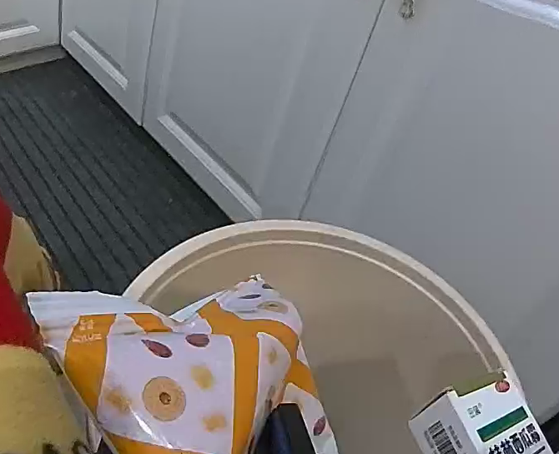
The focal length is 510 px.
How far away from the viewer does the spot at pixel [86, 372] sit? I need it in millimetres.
about 90 millimeters
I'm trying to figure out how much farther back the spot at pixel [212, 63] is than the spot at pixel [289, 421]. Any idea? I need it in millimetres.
about 710 millimeters
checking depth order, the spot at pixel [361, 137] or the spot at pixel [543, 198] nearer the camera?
the spot at pixel [543, 198]
